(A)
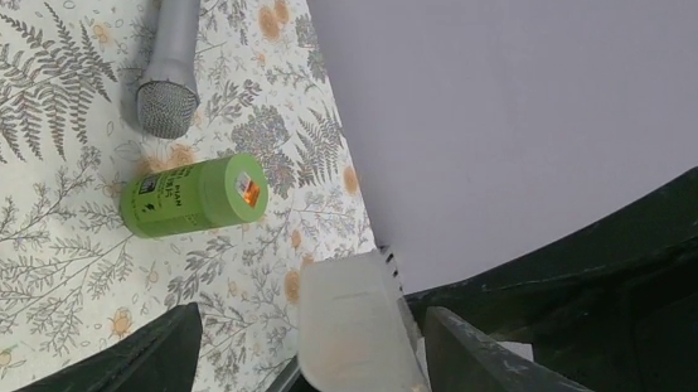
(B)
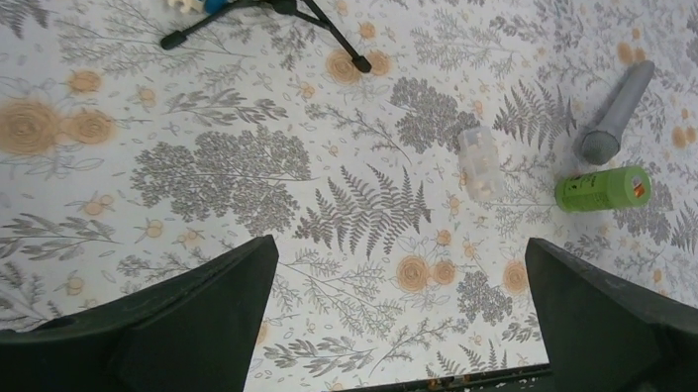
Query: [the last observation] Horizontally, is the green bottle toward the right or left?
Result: right
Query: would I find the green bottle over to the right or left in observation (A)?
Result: left
